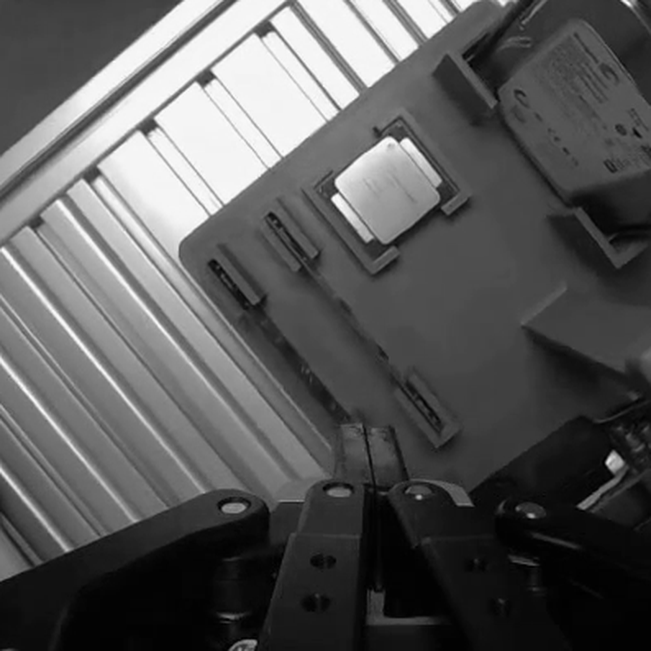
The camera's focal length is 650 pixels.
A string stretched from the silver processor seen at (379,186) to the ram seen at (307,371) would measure 10.2cm.
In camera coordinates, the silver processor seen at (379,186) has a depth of 31.6cm.
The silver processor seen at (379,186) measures 4.7cm across.
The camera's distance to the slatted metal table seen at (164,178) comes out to 34.1cm.
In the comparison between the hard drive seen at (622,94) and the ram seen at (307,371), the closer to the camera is the hard drive.
